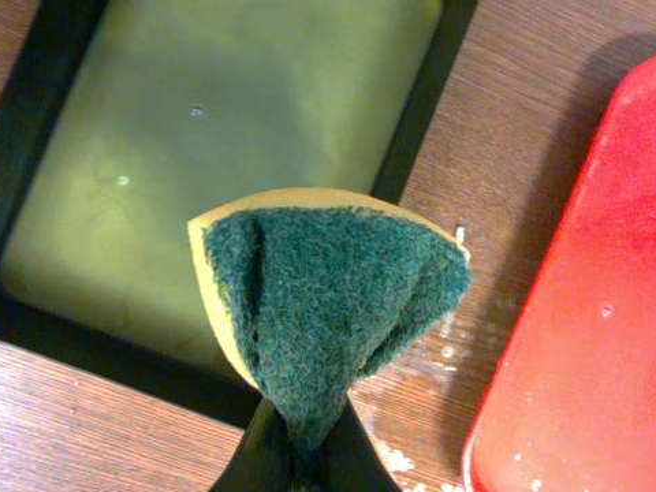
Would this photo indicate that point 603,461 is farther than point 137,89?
Yes

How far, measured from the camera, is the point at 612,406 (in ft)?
0.916

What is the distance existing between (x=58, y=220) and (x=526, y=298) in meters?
0.272

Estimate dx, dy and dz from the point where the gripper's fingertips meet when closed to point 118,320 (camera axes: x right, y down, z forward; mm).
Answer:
(-109, 7, 141)

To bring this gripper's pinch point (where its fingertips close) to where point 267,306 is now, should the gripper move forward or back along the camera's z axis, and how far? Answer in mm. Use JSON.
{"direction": "back", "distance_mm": 22}

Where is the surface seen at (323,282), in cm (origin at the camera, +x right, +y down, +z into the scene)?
(-0.1, 0.6, 7.3)

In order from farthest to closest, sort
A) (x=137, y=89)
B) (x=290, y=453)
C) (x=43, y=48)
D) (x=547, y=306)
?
(x=547, y=306)
(x=137, y=89)
(x=43, y=48)
(x=290, y=453)

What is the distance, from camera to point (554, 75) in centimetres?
27.4

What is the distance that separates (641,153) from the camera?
28.0 cm

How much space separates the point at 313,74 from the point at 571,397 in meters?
0.247

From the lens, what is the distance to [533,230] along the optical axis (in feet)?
0.897

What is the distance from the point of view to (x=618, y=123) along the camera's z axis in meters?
0.277

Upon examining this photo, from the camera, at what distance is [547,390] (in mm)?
272

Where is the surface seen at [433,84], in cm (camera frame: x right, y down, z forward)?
(5.4, -8.3, 23.0)

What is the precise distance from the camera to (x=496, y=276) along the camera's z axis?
10.64 inches

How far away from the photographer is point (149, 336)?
23.8 cm

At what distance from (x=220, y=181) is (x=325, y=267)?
0.184m

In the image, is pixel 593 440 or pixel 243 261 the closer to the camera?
pixel 243 261

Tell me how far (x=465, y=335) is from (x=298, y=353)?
217 mm

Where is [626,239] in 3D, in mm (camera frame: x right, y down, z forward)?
(184, -4, 279)

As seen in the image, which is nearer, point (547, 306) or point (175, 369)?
point (175, 369)

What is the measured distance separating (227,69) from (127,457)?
222 mm

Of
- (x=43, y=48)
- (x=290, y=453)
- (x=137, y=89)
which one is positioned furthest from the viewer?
(x=137, y=89)

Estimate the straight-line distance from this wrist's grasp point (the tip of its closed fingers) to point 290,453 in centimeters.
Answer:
2.9

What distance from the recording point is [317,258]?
0.074 metres

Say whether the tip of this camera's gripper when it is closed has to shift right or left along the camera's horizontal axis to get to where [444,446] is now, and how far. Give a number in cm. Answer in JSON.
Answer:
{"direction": "right", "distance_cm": 7.5}

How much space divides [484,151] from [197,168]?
168 millimetres
